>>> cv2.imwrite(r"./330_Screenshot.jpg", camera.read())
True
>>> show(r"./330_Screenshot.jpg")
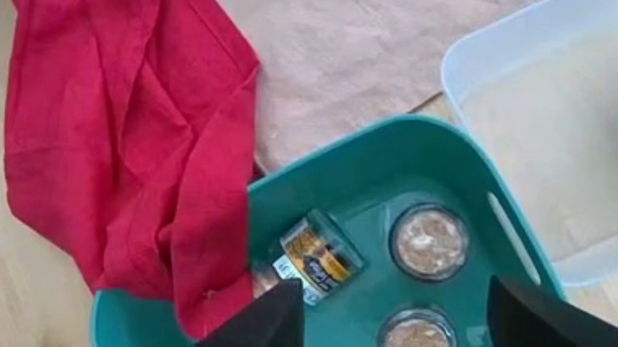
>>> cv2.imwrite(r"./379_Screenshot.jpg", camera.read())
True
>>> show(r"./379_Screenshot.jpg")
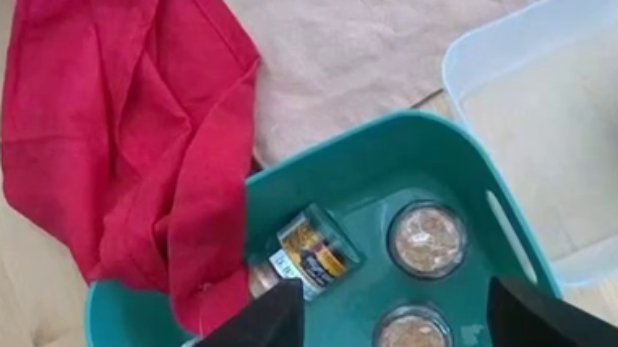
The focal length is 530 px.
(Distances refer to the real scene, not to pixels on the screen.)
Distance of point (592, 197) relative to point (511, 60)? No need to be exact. 91 mm.
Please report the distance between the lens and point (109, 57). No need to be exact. 350 mm.
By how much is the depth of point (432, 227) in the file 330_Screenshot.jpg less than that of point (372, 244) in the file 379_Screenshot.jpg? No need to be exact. 61 mm.
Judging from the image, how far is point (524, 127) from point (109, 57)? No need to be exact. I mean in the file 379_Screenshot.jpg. 260 mm.
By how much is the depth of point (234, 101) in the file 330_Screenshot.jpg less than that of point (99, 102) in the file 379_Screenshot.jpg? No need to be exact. 46 mm.
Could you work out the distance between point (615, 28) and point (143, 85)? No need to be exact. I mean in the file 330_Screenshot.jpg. 284 mm.
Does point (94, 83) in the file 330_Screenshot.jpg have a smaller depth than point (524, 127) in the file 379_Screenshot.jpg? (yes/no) No.
